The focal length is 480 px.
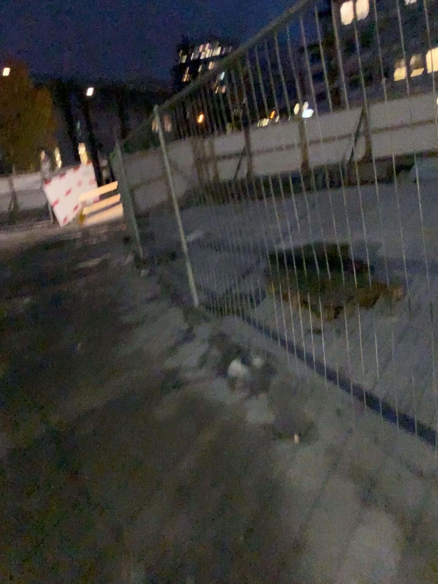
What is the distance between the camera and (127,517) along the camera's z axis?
2.21 metres

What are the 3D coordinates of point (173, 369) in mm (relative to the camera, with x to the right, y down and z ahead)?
(-354, 667, 3850)

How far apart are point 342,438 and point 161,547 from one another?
1.02 meters

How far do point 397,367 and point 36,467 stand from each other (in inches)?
89.1

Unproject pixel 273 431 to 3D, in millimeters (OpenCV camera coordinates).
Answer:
(308, 803, 2672)

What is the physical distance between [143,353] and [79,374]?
1.87ft

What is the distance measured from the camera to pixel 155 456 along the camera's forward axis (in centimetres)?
266

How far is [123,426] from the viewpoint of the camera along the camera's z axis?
3080 mm

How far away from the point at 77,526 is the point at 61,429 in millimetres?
1080

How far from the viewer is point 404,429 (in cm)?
243

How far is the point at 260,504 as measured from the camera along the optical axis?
2137mm

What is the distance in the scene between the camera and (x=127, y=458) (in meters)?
2.70

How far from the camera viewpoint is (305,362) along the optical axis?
264 centimetres

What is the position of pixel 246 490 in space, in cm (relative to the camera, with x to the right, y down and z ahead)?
(13, 95, 224)

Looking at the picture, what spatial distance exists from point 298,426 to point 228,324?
1251 millimetres

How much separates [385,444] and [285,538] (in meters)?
0.66

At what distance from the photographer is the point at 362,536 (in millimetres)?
1857

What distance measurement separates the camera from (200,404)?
10.4 feet
